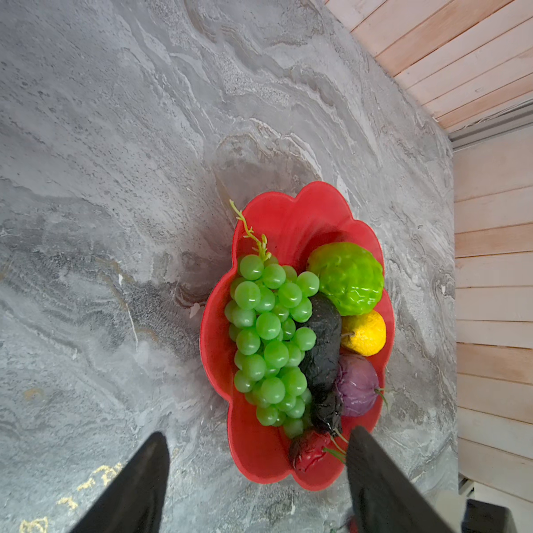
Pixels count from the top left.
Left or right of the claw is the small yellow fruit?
right
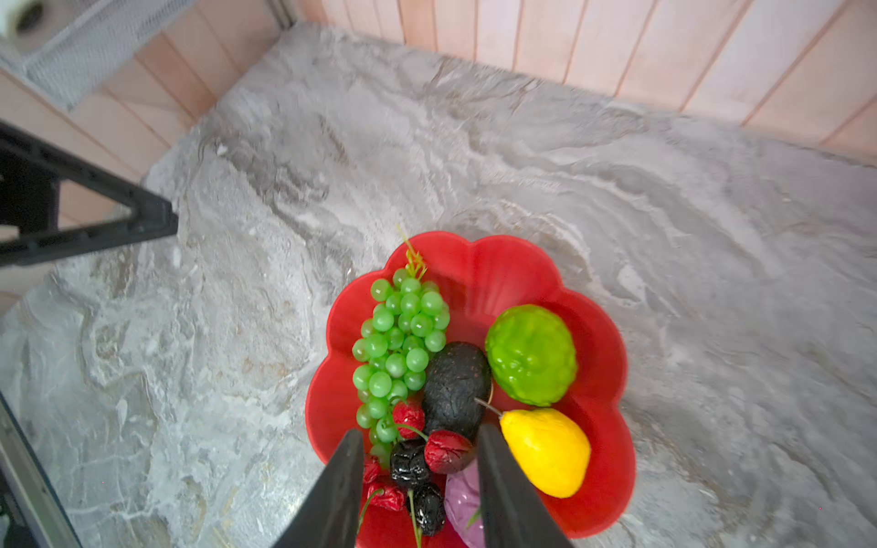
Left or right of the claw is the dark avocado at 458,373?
right
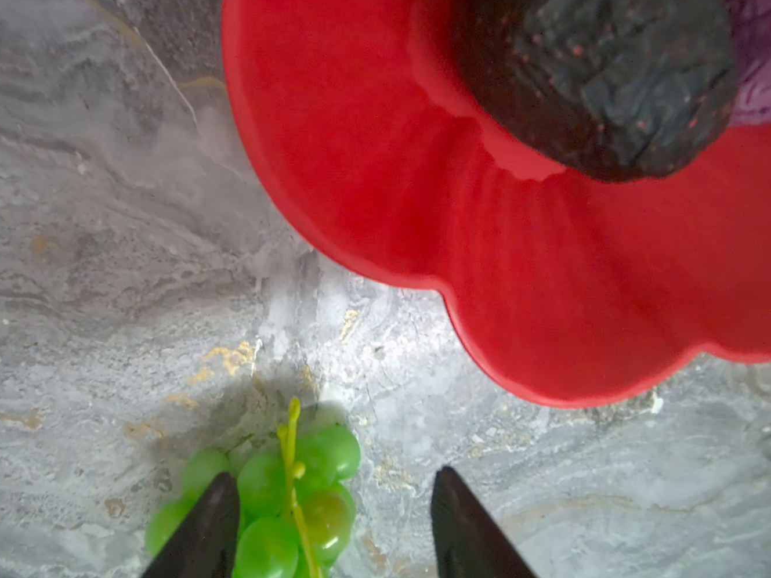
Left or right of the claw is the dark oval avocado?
right
